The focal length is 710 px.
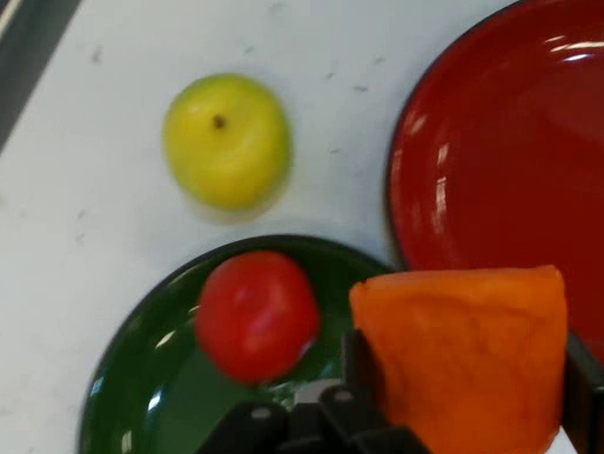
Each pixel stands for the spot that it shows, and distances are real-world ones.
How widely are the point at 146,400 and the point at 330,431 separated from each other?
1.089ft

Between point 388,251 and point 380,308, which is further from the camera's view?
point 388,251

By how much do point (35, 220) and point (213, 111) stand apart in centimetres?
17.7

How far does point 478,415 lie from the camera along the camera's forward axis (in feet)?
0.543

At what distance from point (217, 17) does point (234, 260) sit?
0.742ft

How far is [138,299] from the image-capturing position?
18.72 inches

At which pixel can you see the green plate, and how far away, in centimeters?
(142, 432), 43.1 centimeters

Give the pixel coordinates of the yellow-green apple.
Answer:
(226, 139)

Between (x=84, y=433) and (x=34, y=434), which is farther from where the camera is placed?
(x=34, y=434)

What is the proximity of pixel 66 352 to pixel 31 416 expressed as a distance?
4.5 cm

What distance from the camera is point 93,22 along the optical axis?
57.9 cm

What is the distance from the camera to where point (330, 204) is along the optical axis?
0.464 meters

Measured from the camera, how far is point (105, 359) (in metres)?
0.432

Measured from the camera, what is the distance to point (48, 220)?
0.518 m

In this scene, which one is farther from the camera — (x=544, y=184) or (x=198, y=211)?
(x=198, y=211)

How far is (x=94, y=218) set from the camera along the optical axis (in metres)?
0.508

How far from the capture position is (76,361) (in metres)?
0.471

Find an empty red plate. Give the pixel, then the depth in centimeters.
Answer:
(564, 161), 42.8 centimeters

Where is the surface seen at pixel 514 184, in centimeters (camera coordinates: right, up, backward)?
(12.9, 2.6, -43.0)

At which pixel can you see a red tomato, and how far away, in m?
(257, 315), 0.383 m

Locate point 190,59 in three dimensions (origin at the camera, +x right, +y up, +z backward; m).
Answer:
(-0.082, 0.125, -0.538)
